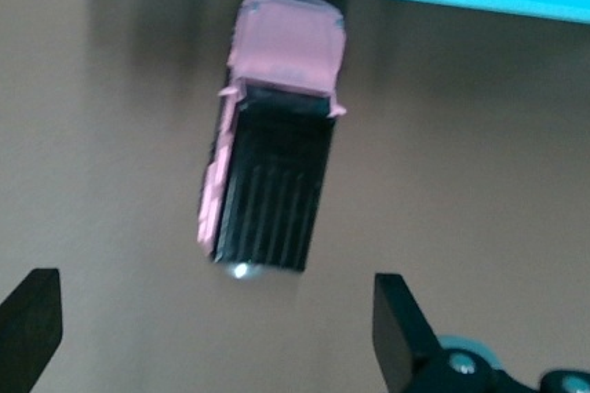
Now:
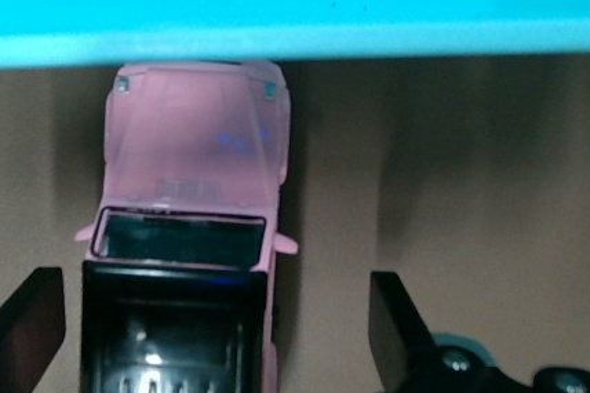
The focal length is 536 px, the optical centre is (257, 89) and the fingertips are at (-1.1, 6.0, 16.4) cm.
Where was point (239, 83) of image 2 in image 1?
[321, 16]
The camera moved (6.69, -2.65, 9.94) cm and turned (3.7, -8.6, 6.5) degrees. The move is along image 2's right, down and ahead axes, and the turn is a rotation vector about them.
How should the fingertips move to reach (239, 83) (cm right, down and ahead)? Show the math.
In image 1: (321, 16)
Lens distortion: small
Without the rotation = (321, 16) rotated by (-3.7, 8.6, -6.5) degrees = (397, 38)
Parallax in x = 397 − 239 = 158 px
Pixels from centre = 397 − 257 = 140 px
Depth = (focal length × move right − pixels from centre × move ahead) / parallax = (536 × 6.69 − 140 × 9.94) / 158 = (3585.84 − 1391.6) / 158 = 2194.24 / 158 = 13.9 cm
Right of the camera = (x − centre x) × depth / focal length = (239 − 257) × 13.9 / 536 = -0.5 cm
Down from the camera = (y − centre y) × depth / focal length = (83 − 89) × 13.9 / 536 = -0.2 cm
Offset = (right, down, depth) − fingertips = (-0.5, -0.2, 13.9) − (-1.1, 6.0, 16.4) = (0.6, -6.2, -2.5) cm
Is that point where the fingertips would close? no
